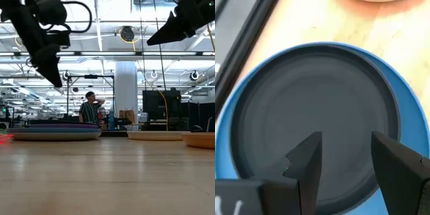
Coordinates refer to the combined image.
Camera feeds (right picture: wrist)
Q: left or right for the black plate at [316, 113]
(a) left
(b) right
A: a
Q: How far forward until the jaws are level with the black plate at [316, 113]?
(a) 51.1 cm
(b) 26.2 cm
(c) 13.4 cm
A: c
